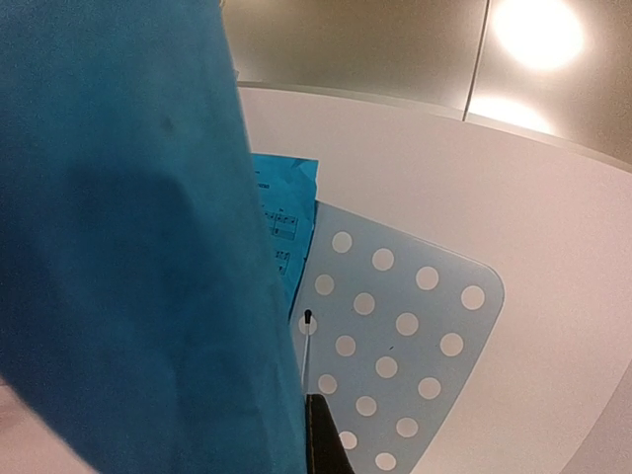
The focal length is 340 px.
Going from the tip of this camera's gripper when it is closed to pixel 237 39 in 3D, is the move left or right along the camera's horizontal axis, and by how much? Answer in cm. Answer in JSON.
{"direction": "left", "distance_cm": 24.6}

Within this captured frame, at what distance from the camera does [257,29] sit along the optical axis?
97.0cm

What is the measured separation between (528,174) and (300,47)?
2.292 feet

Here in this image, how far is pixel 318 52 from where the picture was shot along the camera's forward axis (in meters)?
0.84

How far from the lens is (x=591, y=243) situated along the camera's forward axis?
0.46 meters

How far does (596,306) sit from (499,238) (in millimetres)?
233

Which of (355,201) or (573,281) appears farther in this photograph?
(355,201)

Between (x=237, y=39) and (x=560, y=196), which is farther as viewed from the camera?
(x=237, y=39)

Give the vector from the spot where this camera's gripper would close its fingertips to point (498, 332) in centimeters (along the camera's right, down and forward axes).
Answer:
(35.5, 12.5, 46.0)

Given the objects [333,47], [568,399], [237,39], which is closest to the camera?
[568,399]

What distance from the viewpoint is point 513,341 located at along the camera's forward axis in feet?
1.76

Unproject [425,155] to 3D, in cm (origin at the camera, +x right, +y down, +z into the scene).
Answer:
(23.1, -16.4, 63.7)

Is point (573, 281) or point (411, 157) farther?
point (411, 157)

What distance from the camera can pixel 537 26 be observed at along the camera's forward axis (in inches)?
20.71

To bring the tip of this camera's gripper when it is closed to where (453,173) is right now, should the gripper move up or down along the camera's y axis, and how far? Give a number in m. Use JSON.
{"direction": "up", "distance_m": 0.176}

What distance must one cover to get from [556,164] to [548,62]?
0.797ft

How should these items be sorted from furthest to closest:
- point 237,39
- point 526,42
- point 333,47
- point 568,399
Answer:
point 237,39 → point 333,47 → point 526,42 → point 568,399

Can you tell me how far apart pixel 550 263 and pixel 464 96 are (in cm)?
38.9

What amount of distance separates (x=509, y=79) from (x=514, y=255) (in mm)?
372

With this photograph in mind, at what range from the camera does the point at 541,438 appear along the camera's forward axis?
482 mm

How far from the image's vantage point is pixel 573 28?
0.48 m

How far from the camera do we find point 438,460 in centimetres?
59.8

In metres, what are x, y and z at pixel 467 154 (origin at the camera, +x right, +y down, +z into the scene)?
(0.304, -0.160, 0.591)

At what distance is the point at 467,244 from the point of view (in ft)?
1.94

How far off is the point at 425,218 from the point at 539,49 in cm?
46.3

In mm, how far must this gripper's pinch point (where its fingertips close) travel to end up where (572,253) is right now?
607

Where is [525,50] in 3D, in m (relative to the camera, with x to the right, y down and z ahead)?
(0.466, -0.402, 0.550)
